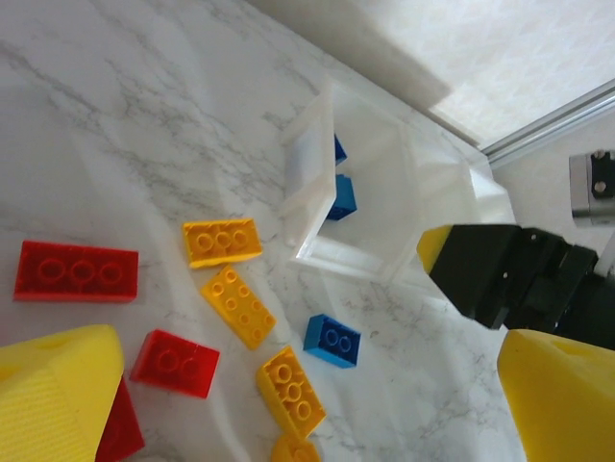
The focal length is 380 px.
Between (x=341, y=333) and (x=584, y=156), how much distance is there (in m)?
0.229

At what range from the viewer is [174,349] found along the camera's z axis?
0.805 feet

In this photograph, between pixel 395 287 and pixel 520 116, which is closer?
pixel 395 287

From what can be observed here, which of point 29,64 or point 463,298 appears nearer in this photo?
point 463,298

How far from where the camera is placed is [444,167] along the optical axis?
0.491m

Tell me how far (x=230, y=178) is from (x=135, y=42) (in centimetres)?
14.8

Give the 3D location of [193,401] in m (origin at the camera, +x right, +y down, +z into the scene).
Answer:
(-0.079, 0.120, 0.261)

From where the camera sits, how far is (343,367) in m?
0.343

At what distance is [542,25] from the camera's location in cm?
54.9

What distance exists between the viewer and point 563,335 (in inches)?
7.81

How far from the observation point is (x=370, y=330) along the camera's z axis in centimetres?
39.3

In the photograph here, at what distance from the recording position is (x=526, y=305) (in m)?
0.198

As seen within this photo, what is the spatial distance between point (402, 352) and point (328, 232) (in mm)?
155

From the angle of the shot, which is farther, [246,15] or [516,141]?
[516,141]

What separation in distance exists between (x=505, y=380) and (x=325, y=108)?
0.953ft

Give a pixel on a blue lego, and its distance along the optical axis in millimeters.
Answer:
(332, 341), 332 millimeters

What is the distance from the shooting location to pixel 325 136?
330mm

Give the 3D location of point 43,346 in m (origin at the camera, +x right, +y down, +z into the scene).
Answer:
(-0.055, 0.024, 0.078)
